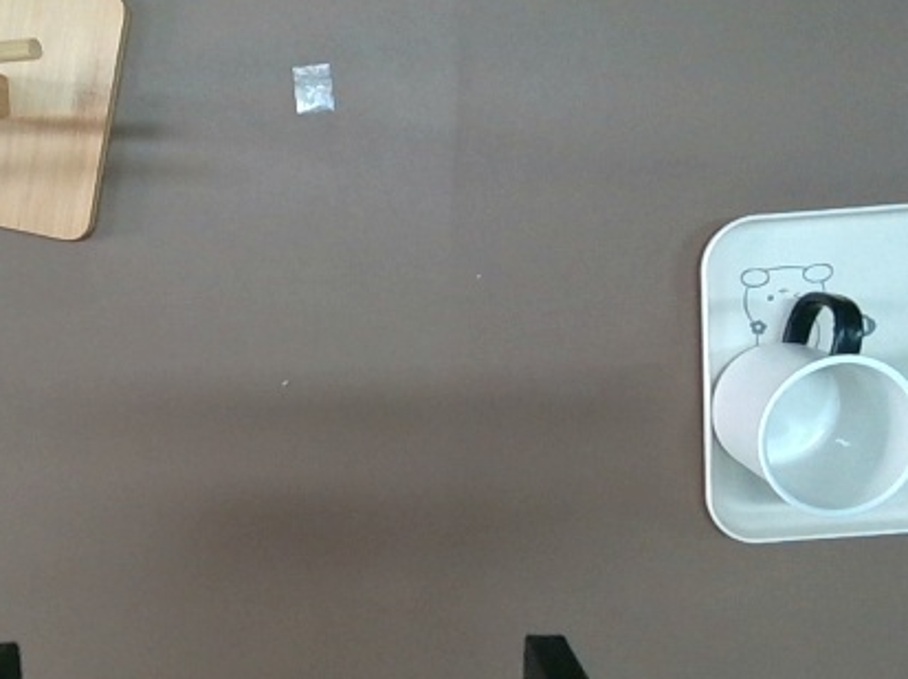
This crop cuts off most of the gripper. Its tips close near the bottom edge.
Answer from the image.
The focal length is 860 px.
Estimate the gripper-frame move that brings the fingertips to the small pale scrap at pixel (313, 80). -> 2 mm left / 191 mm up / 392 mm forward
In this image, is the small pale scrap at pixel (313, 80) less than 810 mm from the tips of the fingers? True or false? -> true
